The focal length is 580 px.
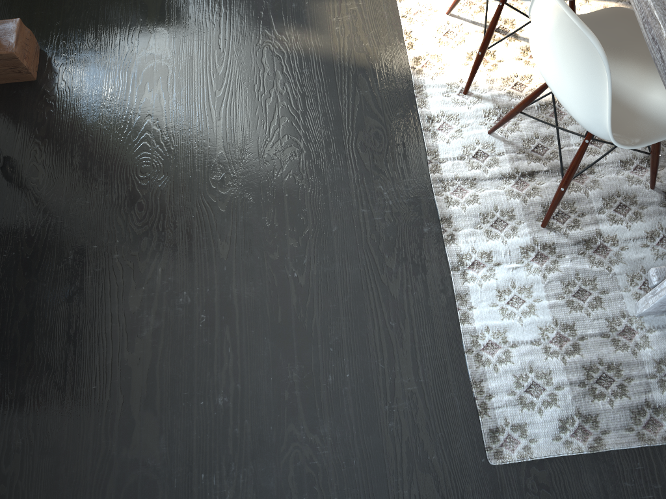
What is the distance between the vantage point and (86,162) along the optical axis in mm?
2068

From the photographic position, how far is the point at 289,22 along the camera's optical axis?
228cm

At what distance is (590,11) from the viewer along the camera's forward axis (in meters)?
2.20

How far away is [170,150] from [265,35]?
2.00 feet

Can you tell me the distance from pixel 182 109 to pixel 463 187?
1.06 m

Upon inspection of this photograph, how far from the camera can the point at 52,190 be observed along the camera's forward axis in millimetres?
2029

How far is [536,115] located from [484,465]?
3.90 feet

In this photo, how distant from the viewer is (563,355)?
1673 mm

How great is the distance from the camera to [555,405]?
162cm

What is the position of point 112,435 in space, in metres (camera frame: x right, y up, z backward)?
(-0.64, -0.54, -1.67)

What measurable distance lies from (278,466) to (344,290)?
1.81ft

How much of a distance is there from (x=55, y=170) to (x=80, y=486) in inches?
42.7

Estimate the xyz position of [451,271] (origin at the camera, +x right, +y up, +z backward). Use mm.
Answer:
(368, -68, -1800)

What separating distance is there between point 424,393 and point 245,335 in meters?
0.56

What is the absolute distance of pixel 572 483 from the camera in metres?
1.54

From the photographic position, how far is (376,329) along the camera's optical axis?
1.75m

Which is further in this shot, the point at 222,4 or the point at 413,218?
the point at 222,4

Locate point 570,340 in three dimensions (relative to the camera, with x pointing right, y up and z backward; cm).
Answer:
(69, -27, -169)

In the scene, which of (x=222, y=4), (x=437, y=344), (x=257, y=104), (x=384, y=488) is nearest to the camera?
(x=384, y=488)

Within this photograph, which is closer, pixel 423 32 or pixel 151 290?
pixel 151 290

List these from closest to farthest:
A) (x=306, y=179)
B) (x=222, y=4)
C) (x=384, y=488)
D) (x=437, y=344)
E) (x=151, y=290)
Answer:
(x=384, y=488) < (x=437, y=344) < (x=151, y=290) < (x=306, y=179) < (x=222, y=4)

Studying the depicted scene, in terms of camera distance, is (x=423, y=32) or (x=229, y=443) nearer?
(x=229, y=443)

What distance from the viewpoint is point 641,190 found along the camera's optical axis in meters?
1.88
